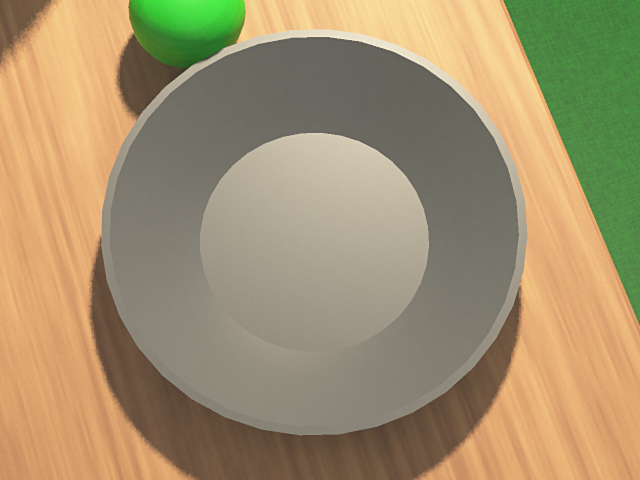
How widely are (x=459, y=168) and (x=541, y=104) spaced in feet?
0.15

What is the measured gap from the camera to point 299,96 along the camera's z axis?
1.621 feet

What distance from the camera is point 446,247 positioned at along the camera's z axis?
48.0 centimetres

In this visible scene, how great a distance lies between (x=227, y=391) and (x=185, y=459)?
0.105 ft

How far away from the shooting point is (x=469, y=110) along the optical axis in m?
0.48

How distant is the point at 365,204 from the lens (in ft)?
1.60

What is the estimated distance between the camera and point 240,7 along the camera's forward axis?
485 mm

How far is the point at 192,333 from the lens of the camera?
46.6cm

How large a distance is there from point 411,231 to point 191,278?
8.1 cm

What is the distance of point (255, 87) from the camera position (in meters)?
0.49

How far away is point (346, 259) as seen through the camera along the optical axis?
48.3cm

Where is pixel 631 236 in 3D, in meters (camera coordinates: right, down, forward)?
(0.304, -0.003, 1.310)

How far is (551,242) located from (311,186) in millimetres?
90

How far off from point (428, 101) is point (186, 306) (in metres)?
0.11

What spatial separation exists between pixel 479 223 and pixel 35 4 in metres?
0.19

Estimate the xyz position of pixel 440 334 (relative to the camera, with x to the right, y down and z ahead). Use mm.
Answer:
(42, 33, 464)

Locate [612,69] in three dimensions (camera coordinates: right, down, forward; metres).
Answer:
(0.297, -0.173, 1.362)

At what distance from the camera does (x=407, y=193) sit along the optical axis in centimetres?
49.0
